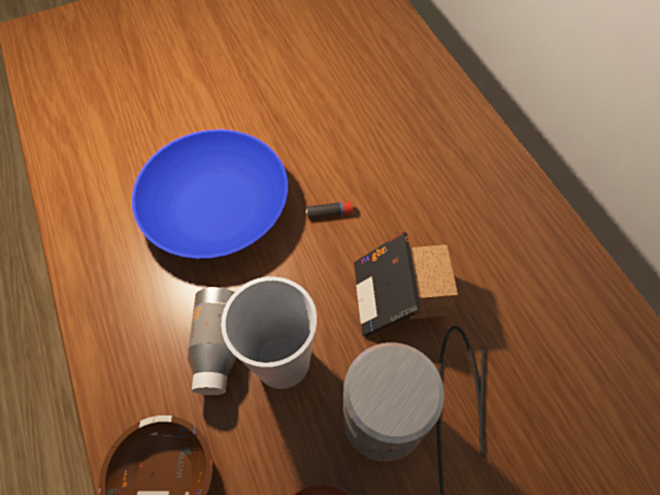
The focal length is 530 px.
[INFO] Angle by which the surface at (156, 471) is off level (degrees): 0 degrees
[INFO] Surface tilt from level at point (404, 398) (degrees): 0 degrees
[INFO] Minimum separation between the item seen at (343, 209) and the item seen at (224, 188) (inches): 1.1in
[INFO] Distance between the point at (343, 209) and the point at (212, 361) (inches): 8.5in
